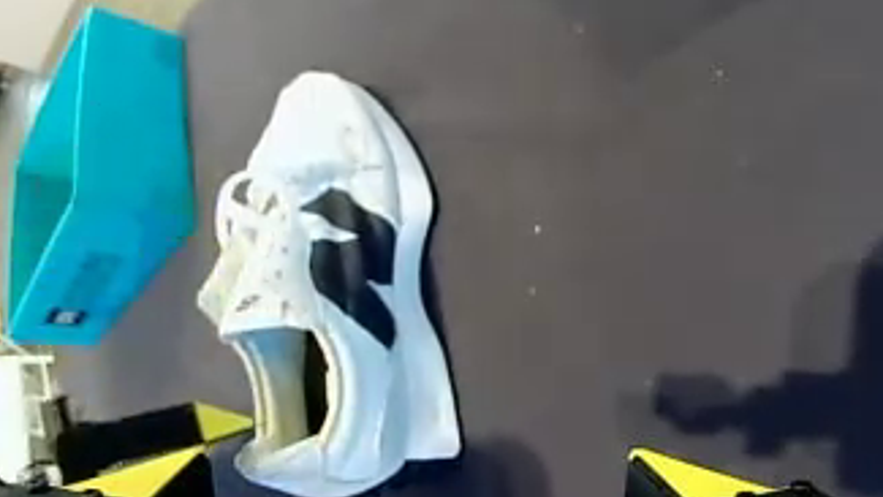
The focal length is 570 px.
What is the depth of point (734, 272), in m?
0.24
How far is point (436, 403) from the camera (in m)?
0.33
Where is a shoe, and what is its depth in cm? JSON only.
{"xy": [313, 297], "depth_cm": 29.5}
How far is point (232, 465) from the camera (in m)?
0.48
